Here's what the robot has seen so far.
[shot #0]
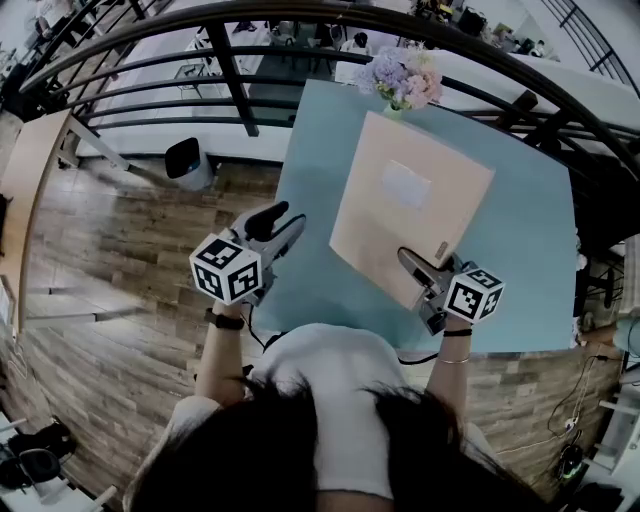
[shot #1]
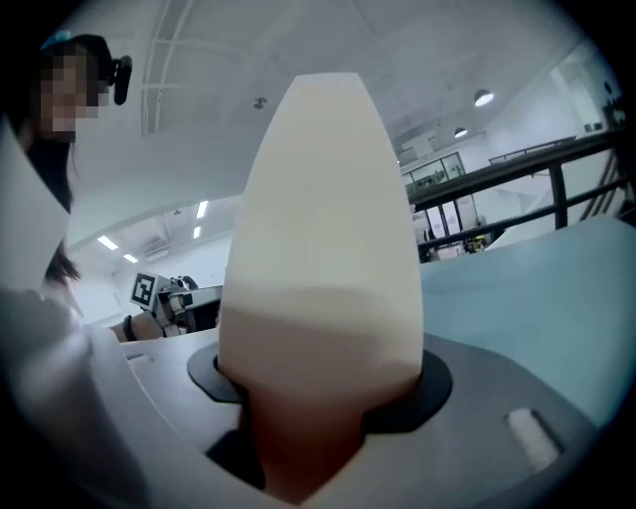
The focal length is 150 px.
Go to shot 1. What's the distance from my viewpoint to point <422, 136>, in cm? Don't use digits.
Three hundred thirty-eight centimetres
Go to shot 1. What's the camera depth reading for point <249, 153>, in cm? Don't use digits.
Two hundred twenty-two centimetres
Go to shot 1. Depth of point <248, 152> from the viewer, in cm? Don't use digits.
Two hundred twenty-one centimetres
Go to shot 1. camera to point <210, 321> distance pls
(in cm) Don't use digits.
Twenty-three centimetres
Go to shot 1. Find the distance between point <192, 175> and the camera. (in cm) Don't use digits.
One hundred sixty centimetres
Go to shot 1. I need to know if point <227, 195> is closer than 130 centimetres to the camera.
No
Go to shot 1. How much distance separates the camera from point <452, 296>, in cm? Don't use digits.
Twenty-eight centimetres
